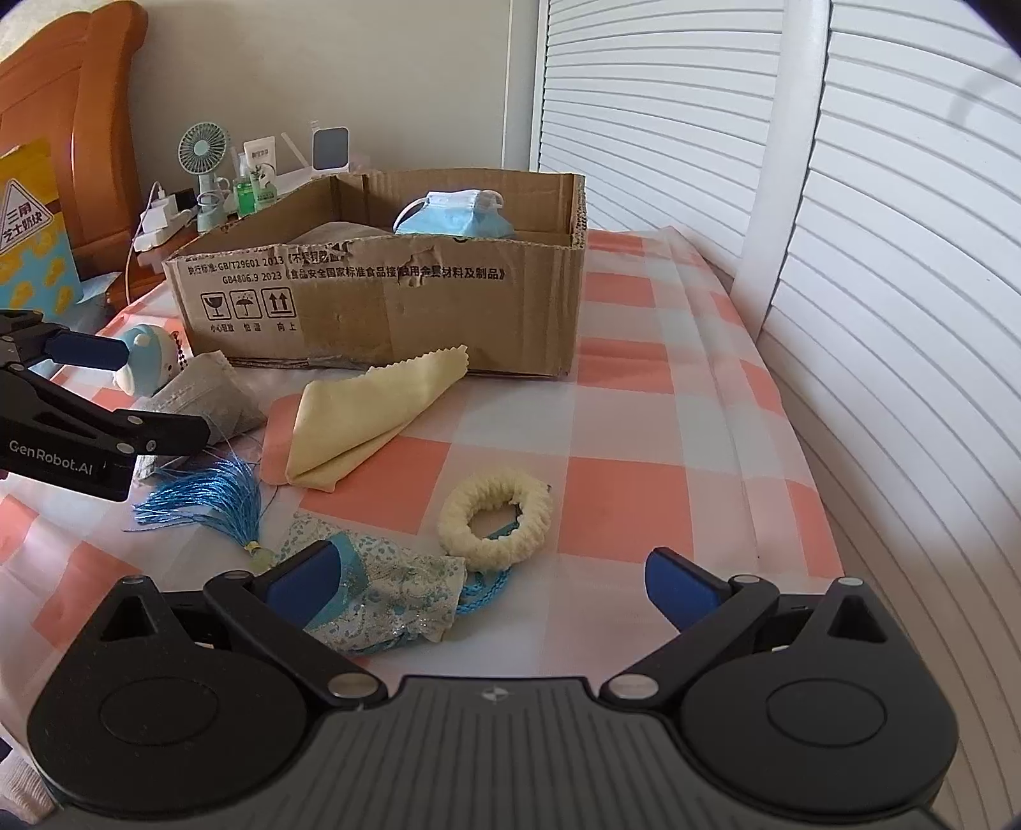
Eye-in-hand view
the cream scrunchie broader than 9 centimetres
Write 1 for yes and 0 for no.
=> 0
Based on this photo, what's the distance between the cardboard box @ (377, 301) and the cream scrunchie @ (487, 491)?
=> Around 11.7 centimetres
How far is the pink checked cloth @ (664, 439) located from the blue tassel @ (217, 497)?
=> Around 21.6 centimetres
